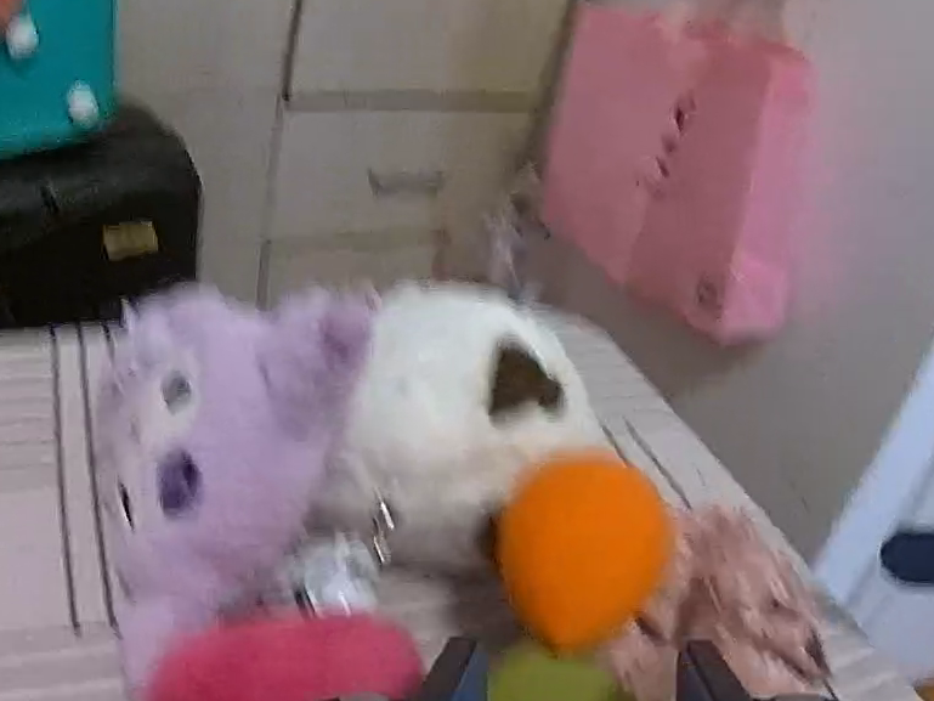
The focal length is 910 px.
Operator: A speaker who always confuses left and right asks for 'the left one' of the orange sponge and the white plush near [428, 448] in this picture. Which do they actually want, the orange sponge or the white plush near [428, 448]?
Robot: The orange sponge.
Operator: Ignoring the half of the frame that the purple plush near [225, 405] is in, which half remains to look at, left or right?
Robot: Right.
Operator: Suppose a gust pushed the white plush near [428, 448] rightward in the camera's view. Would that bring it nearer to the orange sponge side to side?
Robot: Yes.
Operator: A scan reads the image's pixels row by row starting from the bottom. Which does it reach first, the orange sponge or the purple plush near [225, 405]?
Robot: The orange sponge.
